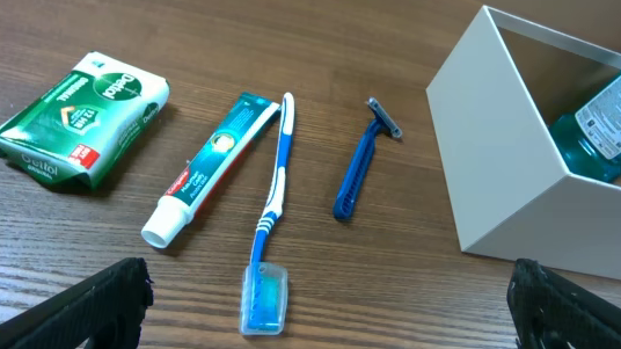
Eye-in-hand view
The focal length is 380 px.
the blue razor seen at [382, 123] offset left or right (centimetres; positive means right) = 4.5
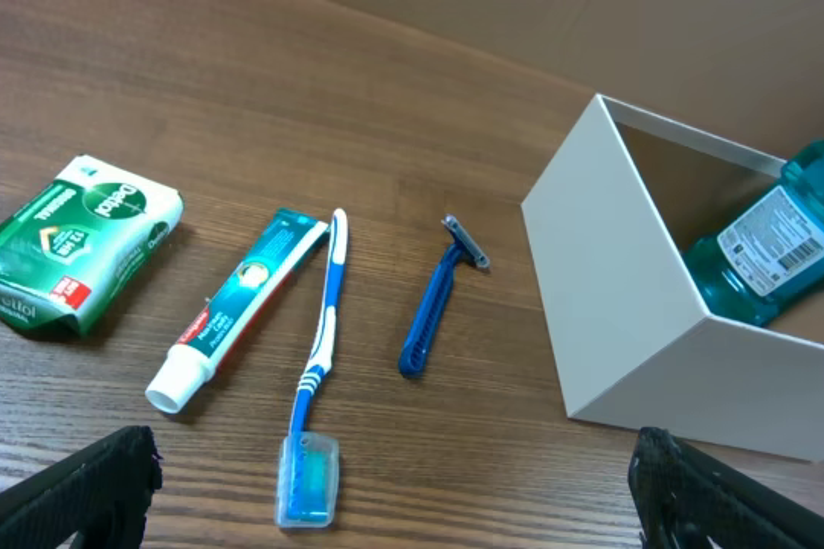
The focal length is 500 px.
the bottle offset left or right (centimetres; count right as positive) = 26.8
